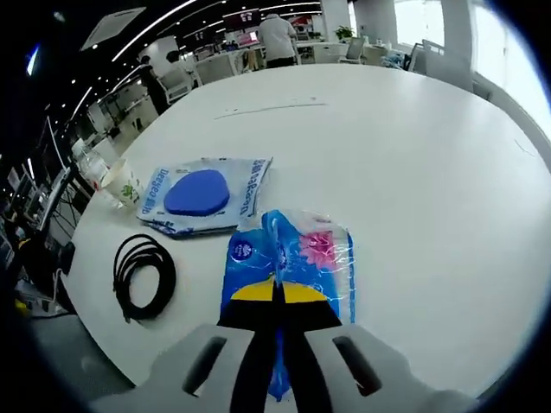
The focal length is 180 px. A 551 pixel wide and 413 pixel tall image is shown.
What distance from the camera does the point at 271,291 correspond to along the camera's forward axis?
0.089 metres

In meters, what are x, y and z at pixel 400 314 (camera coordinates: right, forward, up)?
(0.108, 0.110, -0.095)

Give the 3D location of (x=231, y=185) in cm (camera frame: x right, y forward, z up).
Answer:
(-5.8, 23.6, 2.8)

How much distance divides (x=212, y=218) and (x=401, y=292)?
216 mm

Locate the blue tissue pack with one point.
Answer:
(288,258)

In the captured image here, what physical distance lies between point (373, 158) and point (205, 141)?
12.74 inches

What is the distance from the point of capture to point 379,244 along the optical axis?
0.156 metres

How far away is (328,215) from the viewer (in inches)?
7.42

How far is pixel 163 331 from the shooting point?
0.138 meters

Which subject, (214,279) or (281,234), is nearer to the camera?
(281,234)

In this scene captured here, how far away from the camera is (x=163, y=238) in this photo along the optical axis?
215mm

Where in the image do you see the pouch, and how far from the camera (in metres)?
[201,193], 0.234 metres

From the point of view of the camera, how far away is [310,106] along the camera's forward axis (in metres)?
0.358

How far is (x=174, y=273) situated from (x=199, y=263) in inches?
1.43

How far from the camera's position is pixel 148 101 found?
9.784ft

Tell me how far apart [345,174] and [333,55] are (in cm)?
298.2

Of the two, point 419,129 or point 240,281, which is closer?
point 240,281

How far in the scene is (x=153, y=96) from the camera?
2502 mm

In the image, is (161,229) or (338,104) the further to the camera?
(338,104)
